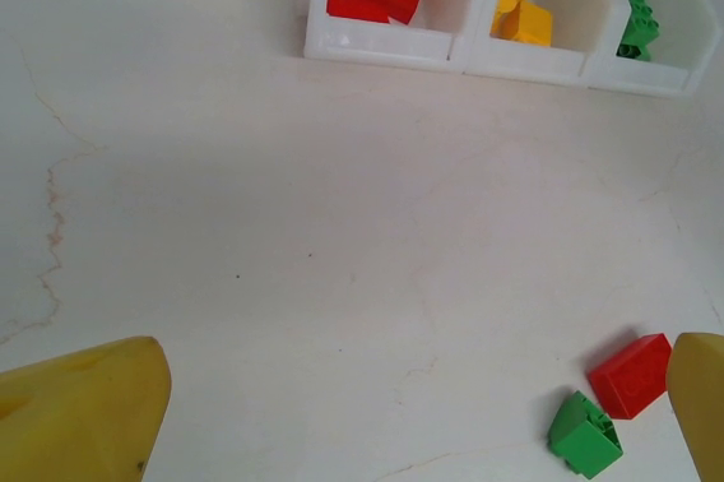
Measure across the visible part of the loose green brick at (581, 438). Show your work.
True size ≈ 3.9 cm
Opposite edges: (562, 458), (606, 414)
Size in pixels = sqrt((606 - 562)^2 + (458 - 414)^2) = 62 px
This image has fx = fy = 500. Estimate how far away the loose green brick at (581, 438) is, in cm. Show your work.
Depth = focal length * true size / size in pixels = 500 * 3.9 / 62 = 31.5 cm
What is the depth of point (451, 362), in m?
0.317
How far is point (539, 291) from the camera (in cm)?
36.0
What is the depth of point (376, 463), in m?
0.280
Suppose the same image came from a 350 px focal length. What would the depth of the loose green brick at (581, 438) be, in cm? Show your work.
Depth = focal length * true size / size in pixels = 350 * 3.9 / 62 = 22.0 cm
